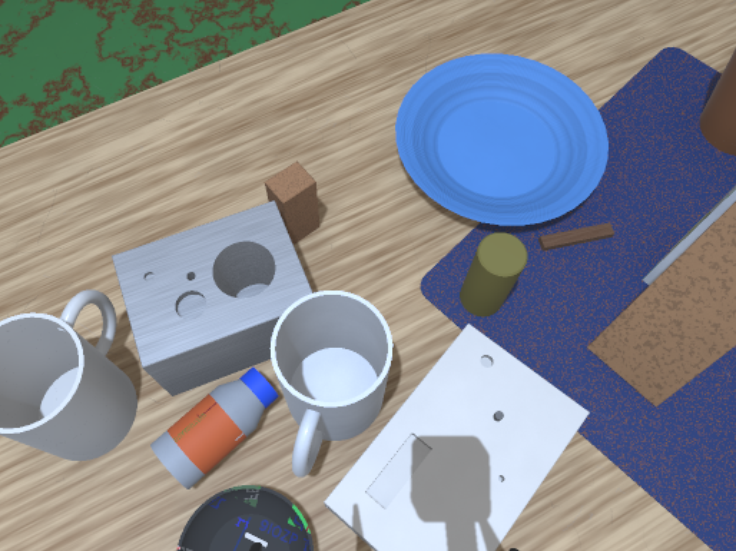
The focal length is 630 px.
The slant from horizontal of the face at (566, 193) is 32°.
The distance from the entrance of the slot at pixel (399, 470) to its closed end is 0.005m.
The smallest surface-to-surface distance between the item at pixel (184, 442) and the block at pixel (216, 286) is 0.008m.
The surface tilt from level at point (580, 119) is 32°.
